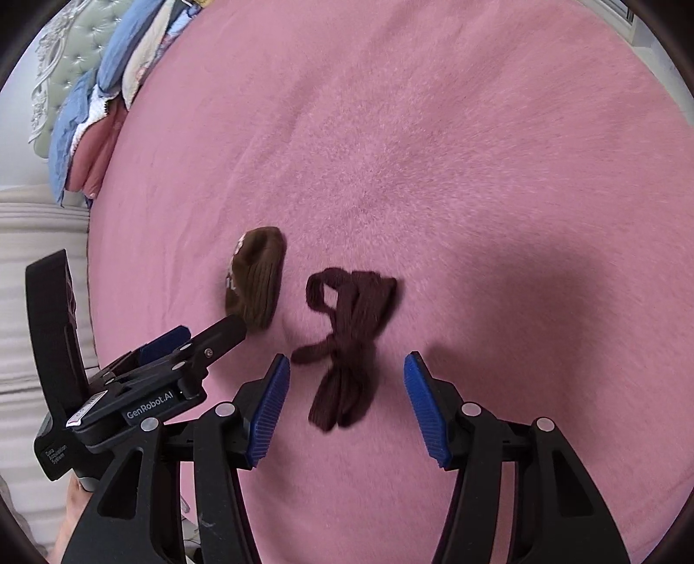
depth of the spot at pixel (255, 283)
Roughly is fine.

Roughly 19 centimetres.

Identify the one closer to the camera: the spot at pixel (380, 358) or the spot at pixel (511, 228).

The spot at pixel (511, 228).

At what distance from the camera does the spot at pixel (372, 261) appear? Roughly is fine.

Roughly 16 centimetres.

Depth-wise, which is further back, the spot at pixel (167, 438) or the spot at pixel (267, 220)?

The spot at pixel (267, 220).

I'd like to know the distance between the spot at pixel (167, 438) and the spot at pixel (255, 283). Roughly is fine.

Roughly 14 centimetres.

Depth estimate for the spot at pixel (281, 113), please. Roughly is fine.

Roughly 19 centimetres.

